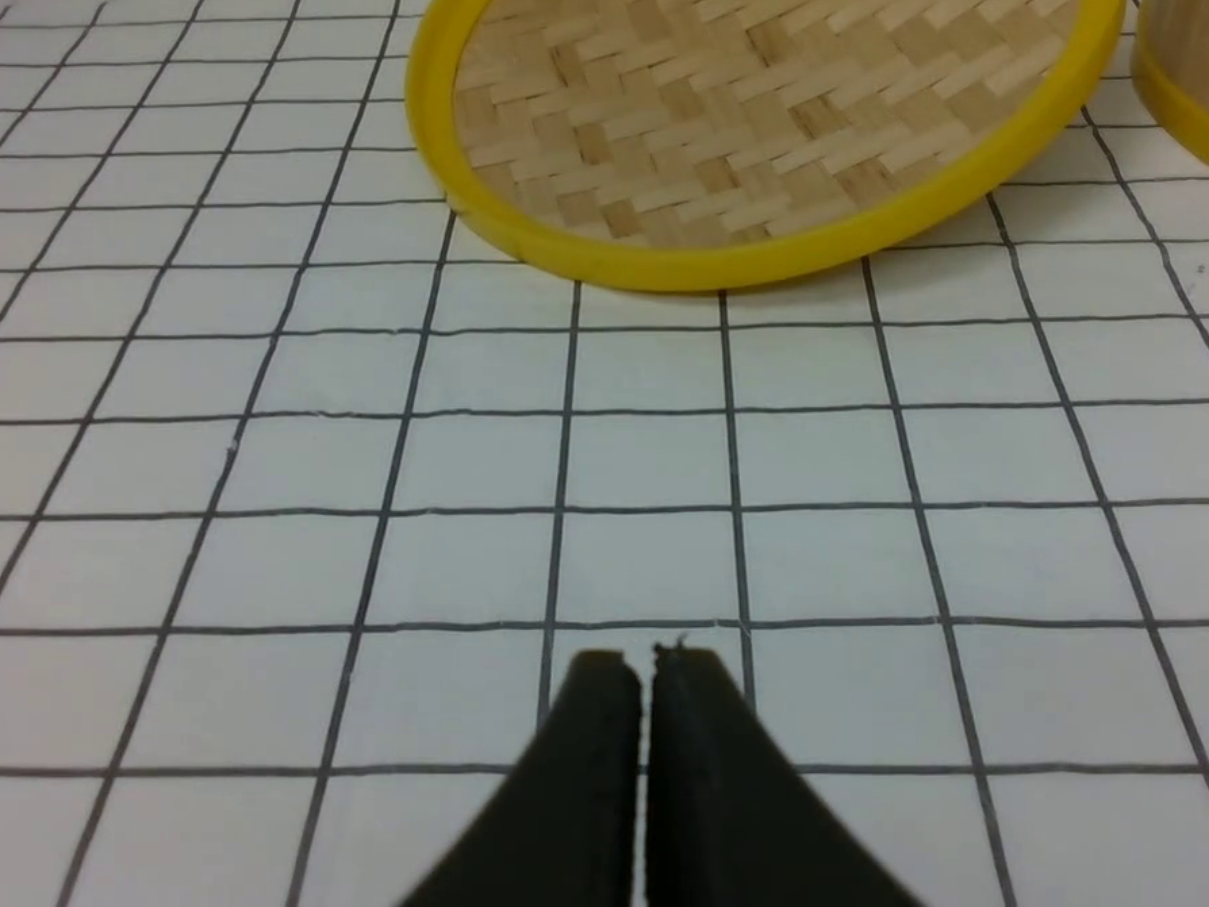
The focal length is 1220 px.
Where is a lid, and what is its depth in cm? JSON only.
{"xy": [763, 97], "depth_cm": 45.4}
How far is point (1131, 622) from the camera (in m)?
0.292
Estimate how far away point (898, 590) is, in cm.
30.2
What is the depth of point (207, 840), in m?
0.258
